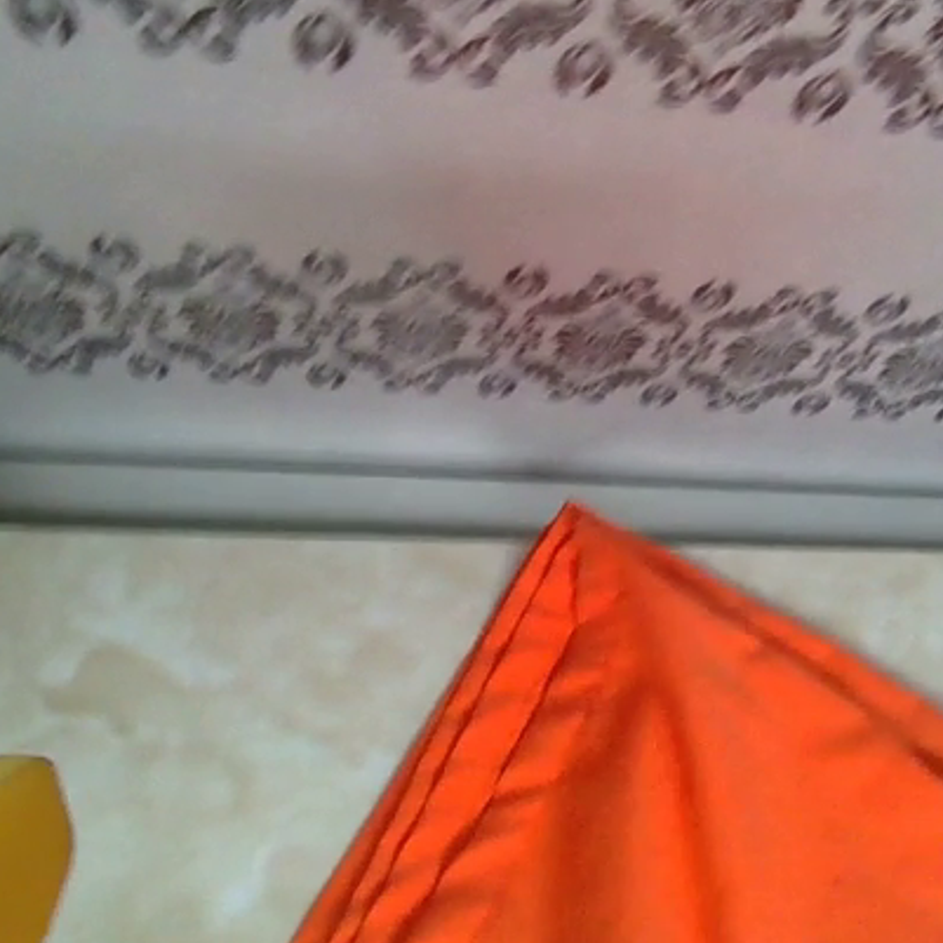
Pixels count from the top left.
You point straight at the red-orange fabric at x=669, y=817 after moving 5 centimeters right and 16 centimeters down.
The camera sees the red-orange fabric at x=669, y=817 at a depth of 29 centimeters.
